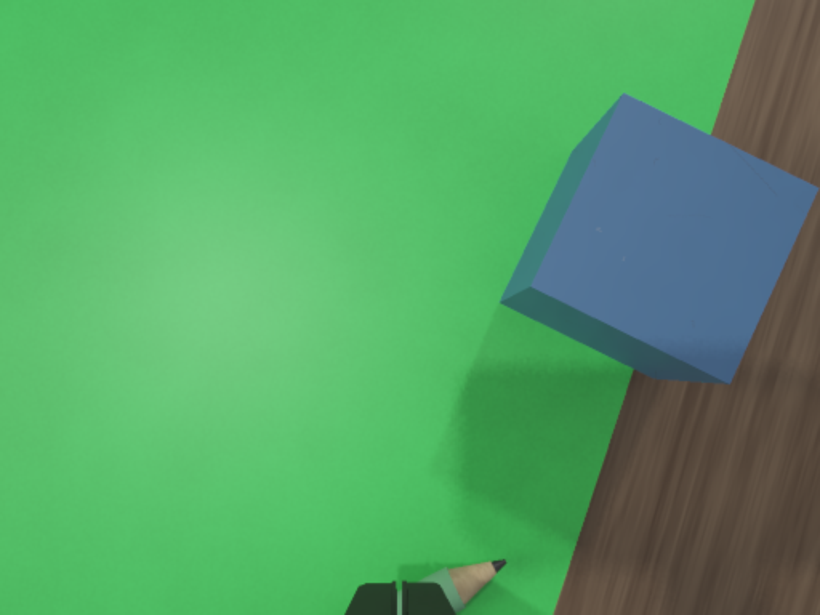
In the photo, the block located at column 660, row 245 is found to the right of the gripper.
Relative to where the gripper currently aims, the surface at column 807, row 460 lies 7.8 cm right and 0.9 cm up.
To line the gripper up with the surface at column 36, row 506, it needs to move 6.7 cm left.
